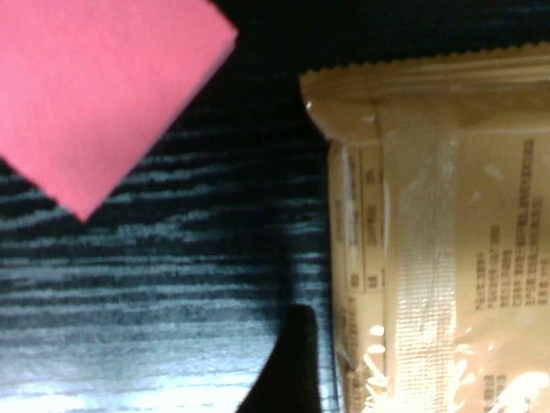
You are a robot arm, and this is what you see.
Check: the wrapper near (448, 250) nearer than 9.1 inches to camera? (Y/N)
Y.
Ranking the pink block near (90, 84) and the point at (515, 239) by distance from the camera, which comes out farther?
point at (515, 239)
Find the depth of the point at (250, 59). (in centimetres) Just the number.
11.4
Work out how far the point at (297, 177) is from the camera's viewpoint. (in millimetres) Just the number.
119
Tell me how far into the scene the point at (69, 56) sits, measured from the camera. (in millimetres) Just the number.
82
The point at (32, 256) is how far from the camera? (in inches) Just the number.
4.7
